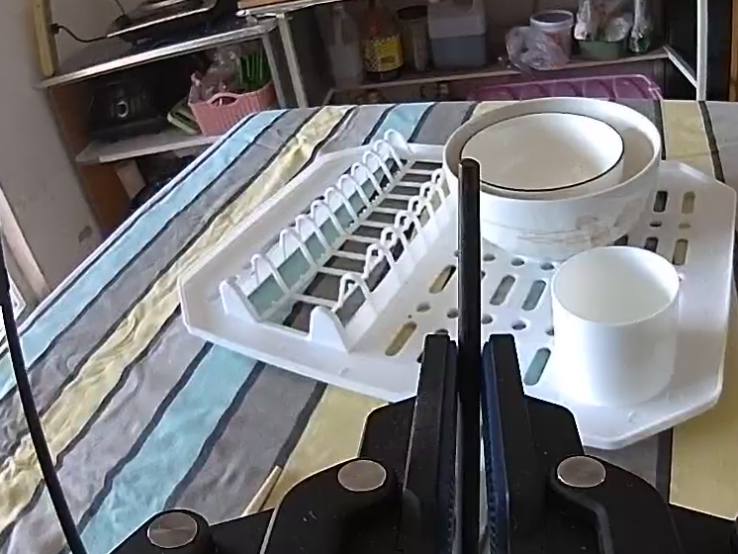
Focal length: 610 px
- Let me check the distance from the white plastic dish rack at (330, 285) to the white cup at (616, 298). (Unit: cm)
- 22.0 cm
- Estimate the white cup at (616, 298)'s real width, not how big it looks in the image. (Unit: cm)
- 6.2 cm
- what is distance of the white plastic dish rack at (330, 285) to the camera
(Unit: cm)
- 44.5 cm
